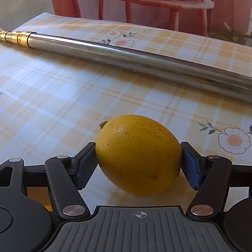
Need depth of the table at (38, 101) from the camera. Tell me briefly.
About 24.8 centimeters from the camera.
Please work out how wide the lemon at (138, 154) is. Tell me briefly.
Somewhere near 5.1 centimeters.
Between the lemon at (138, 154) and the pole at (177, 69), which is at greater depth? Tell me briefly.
The pole, by depth.
